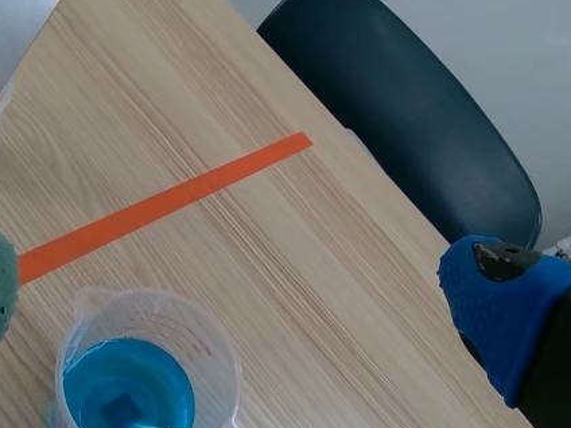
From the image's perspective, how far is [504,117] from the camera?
1.50m

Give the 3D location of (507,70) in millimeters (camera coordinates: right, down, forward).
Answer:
(577, -374, 1392)

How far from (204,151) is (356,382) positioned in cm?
24.3

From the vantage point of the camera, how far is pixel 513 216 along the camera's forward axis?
0.60 m

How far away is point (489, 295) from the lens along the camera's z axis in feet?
0.32

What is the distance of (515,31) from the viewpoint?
1.31 metres

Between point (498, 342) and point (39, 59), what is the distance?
46.0 cm

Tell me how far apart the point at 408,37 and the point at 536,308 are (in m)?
0.64

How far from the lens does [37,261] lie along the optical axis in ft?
1.15

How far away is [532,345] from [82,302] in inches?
12.52

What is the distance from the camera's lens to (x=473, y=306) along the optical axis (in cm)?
10.2

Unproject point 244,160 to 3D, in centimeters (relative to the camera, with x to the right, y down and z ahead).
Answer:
(-3.9, -5.0, 50.3)

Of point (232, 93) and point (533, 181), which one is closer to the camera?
point (232, 93)

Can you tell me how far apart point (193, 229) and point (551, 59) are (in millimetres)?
1260

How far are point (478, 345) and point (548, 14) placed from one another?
1.40m

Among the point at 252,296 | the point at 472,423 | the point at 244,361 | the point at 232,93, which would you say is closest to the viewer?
the point at 244,361

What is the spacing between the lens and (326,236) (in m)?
0.50

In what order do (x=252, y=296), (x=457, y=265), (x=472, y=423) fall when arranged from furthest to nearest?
1. (x=472, y=423)
2. (x=252, y=296)
3. (x=457, y=265)

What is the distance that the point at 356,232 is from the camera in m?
0.53

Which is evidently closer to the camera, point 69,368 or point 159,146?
point 69,368

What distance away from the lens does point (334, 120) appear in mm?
612

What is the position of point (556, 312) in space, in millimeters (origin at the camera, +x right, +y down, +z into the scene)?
(44, 16, 84)

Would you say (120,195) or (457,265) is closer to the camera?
(457,265)
